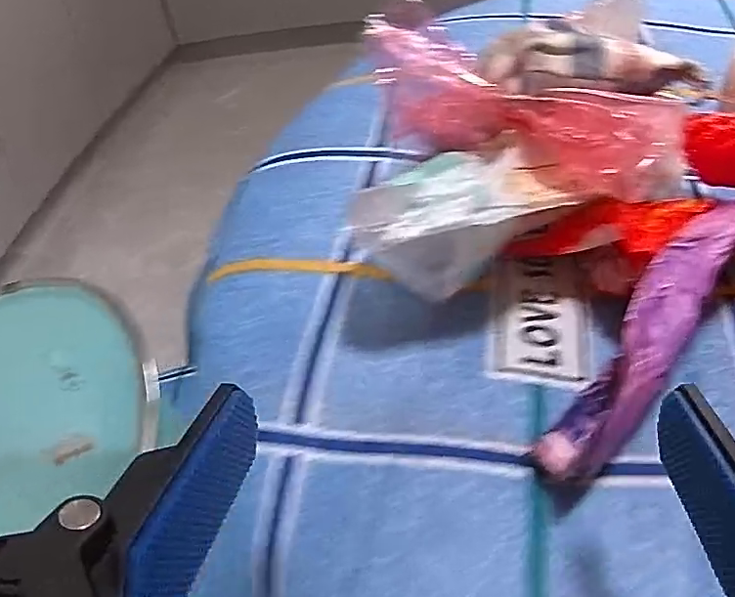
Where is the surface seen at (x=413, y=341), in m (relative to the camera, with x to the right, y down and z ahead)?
(0.016, 0.015, 0.216)

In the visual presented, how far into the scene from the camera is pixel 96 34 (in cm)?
146.3

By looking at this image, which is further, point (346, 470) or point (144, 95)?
point (144, 95)

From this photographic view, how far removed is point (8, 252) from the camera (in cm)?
127.7

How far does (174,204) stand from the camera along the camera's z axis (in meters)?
1.389

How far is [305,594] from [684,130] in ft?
0.704

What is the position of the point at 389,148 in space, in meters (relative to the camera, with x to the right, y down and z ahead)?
(0.010, -0.076, 0.298)

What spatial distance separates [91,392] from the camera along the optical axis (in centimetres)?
36.1

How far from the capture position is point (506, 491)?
0.554 feet

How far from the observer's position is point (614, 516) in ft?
0.517

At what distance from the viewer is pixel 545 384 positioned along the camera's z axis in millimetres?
196

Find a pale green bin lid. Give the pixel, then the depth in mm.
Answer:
(7, 424), 348 mm

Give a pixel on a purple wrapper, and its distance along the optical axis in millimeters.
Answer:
(662, 316), 167 millimeters

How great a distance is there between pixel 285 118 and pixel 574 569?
1.534m

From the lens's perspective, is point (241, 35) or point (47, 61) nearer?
point (47, 61)

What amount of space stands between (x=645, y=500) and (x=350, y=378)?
105mm

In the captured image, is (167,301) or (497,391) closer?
(497,391)

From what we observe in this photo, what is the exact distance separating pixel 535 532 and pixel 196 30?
6.607 ft

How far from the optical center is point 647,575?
0.141 meters
